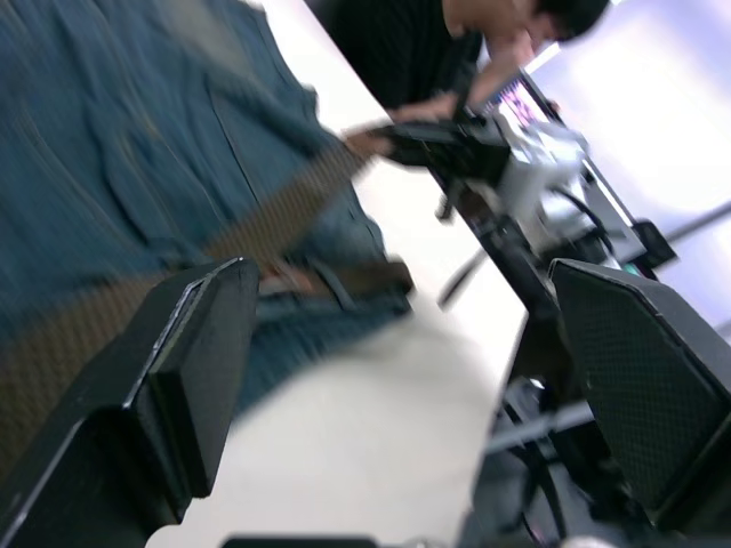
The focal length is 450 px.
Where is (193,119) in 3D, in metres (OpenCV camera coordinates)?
(-0.138, -0.125, 0.363)

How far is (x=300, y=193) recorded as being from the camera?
296 millimetres

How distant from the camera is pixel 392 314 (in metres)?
0.397

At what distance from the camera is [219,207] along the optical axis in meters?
0.322

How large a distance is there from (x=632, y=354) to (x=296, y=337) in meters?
0.249

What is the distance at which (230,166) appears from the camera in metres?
0.363

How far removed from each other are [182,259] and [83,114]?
0.112 metres

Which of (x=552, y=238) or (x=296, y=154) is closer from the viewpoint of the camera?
(x=552, y=238)

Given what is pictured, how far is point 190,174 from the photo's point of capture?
31.9cm

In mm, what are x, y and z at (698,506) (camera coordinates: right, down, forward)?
(46, 32, 62)

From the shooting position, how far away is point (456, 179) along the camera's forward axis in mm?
346

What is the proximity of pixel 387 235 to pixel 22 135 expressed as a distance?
34.8 cm

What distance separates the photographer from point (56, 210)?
0.759 ft

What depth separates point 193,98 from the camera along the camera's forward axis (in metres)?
0.378

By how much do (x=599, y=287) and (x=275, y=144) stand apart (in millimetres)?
397

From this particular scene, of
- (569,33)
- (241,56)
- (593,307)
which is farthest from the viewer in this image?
(569,33)

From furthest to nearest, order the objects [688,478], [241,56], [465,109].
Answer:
[241,56], [465,109], [688,478]

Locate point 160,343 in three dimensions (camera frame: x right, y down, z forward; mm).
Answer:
(-28, 10, 62)

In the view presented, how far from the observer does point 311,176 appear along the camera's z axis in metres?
0.305

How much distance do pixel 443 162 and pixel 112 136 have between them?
227 millimetres

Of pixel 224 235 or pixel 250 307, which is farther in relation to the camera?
pixel 224 235

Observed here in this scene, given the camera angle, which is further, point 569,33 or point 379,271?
point 569,33

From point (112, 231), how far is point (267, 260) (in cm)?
8.6
